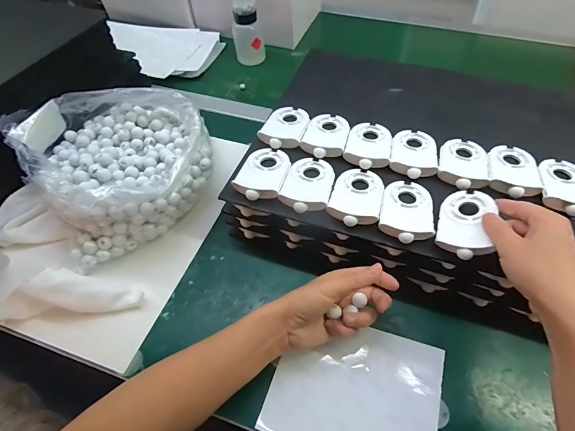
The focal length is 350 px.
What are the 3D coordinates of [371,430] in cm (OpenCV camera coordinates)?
(8.6, 21.7, 34.4)

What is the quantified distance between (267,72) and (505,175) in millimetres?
500

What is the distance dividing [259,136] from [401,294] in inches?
10.88

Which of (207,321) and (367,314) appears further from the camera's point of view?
(207,321)

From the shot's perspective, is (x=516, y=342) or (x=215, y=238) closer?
(x=516, y=342)

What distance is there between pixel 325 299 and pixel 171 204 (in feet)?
0.78

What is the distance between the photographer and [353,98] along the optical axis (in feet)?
1.76

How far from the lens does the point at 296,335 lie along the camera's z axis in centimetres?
35.4

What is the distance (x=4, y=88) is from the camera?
18.04 inches

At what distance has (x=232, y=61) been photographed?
76.6 centimetres

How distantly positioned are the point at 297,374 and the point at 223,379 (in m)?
0.09

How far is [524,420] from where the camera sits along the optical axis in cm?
33.7

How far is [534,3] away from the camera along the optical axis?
3.433 feet

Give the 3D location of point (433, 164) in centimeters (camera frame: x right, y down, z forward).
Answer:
(18.5, -6.5, 42.6)

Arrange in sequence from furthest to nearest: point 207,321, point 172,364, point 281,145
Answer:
point 281,145 > point 207,321 > point 172,364

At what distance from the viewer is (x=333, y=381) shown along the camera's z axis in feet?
1.24

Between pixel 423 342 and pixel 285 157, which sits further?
pixel 285 157

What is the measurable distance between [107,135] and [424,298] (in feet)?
1.60

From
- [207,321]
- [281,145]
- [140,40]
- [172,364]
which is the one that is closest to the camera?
[172,364]

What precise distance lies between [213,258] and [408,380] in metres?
0.28

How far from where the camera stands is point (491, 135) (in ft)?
1.59

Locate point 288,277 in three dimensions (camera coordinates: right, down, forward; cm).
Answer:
(0.2, 8.0, 44.8)

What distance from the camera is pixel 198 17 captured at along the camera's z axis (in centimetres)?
79.6
